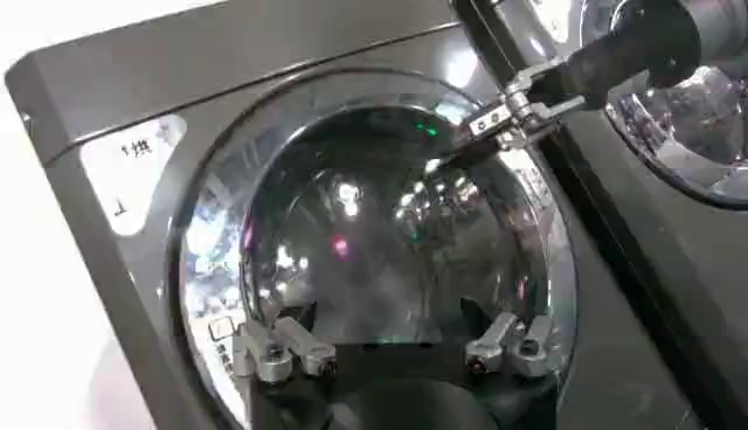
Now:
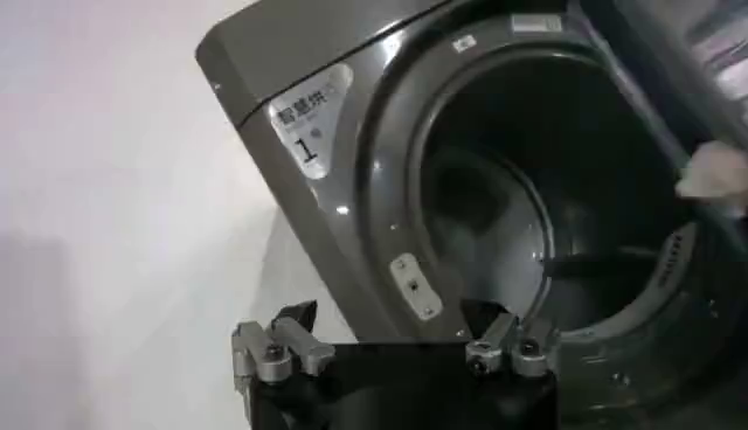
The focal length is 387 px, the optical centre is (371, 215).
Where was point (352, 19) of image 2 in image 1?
[198, 72]
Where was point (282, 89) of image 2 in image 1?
[104, 131]
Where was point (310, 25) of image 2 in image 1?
[150, 71]
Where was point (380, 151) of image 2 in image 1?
[201, 210]
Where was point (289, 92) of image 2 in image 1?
[111, 137]
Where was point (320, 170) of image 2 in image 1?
[132, 225]
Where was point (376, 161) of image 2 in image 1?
[196, 221]
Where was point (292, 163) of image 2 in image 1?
[101, 214]
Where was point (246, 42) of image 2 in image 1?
[70, 77]
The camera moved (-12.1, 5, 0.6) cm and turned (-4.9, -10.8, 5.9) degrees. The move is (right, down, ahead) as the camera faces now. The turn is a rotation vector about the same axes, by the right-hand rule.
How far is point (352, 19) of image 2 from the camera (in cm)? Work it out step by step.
Match in image 1: (198, 72)
Lens distortion: small
With the camera's turn undone = (198, 72) rotated by (4.9, 10.8, -5.9) degrees = (261, 59)
Parallax in x = 261 - 352 = -91 px
Pixels from centre = 261 - 371 = -110 px
Depth = (focal length × move right - pixels from centre × move ahead) / parallax = (387 × (-12.1) - (-110) × 0.6) / (-91) = (-4682.7 - (-66)) / (-91) = -4616.7 / (-91) = 50.7 cm
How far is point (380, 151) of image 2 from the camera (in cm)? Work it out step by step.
Match in image 1: (201, 210)
Lens distortion: small
With the camera's turn undone = (201, 210) rotated by (4.9, 10.8, -5.9) degrees = (281, 191)
Parallax in x = 281 - 380 = -99 px
Pixels from centre = 281 - 371 = -90 px
Depth = (focal length × move right - pixels from centre × move ahead) / parallax = (387 × (-12.1) - (-90) × 0.6) / (-99) = (-4682.7 - (-54)) / (-99) = -4628.7 / (-99) = 46.8 cm
